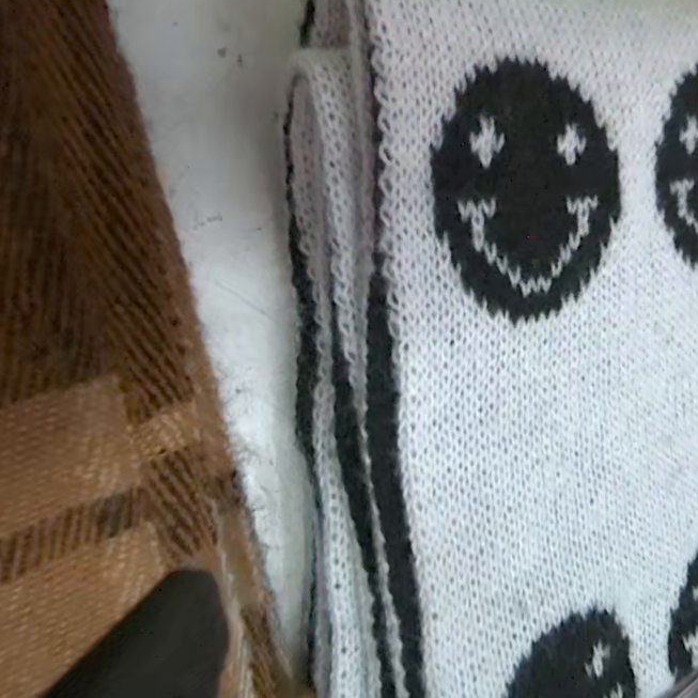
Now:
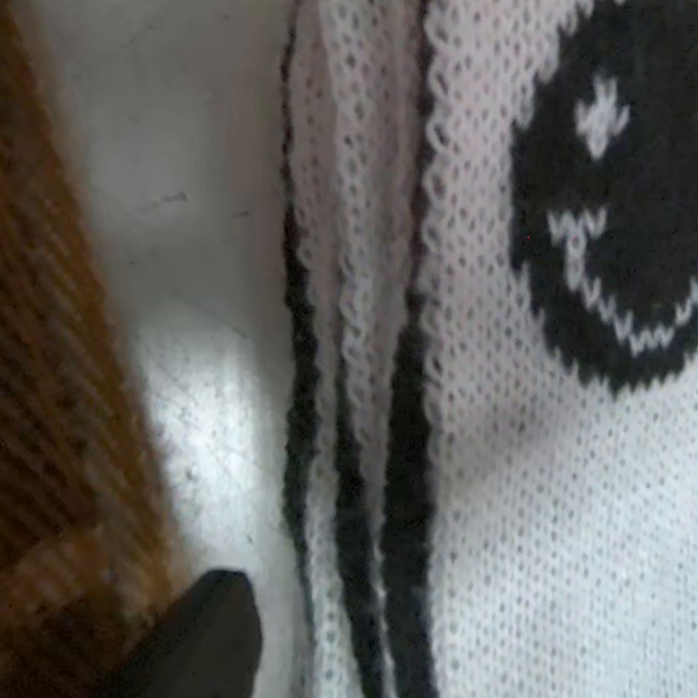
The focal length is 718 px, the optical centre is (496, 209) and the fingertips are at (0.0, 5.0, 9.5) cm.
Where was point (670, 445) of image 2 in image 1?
[558, 361]
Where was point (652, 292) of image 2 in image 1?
[532, 253]
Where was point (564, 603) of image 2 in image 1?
[492, 471]
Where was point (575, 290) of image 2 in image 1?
[480, 251]
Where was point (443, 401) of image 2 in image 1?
[400, 321]
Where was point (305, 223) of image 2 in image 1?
[303, 226]
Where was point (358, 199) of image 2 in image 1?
[340, 200]
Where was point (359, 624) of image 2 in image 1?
[354, 492]
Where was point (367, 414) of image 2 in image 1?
[351, 340]
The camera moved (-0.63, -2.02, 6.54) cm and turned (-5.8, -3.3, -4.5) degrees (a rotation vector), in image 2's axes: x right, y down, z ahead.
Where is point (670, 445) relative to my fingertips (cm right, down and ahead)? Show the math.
In image 1: (558, 361)
Lens distortion: small
Corrected for the turn = (558, 361) rotated by (5.8, 3.3, 4.5) degrees = (589, 293)
Disparity in y = 293 - 445 = -152 px
Pixels from centre = 293 - 209 = 84 px
Depth = (focal length × move down - pixels from centre × move ahead) / disparity = (718 × (-2.02) - 84 × 6.54) / (-152) = (-1450.36 - 549.36) / (-152) = -1999.72 / (-152) = 13.2 cm
Right of the camera ≈ 3.2 cm
Down from the camera ≈ 4.1 cm
Offset = (right, down, depth) - fingertips = (3.2, 4.1, 13.2) - (0.0, 5.0, 9.5) = (3.2, -0.9, 3.7) cm
Between the fingers? no
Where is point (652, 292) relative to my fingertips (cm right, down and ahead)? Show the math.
In image 1: (532, 253)
Lens distortion: small
Corrected for the turn = (532, 253) rotated by (5.8, 3.3, 4.5) degrees = (573, 185)
Disparity in y = 185 - 292 = -107 px
Pixels from centre = 185 - 209 = -24 px
Depth = (focal length × move down - pixels from centre × move ahead) / disparity = (718 × (-2.02) - (-24) × 6.54) / (-107) = (-1450.36 - (-156.96)) / (-107) = -1293.4 / (-107) = 12.1 cm
Right of the camera = (x - centre x) × depth / focal length = (652 - 496) × 12.1 / 718 = 2.6 cm
Down from the camera = (y - centre y) × depth / focal length = (292 - 209) × 12.1 / 718 = 1.4 cm
Offset = (right, down, depth) - fingertips = (2.6, 1.4, 12.1) - (0.0, 5.0, 9.5) = (2.6, -3.6, 2.6) cm
Between the fingers? no
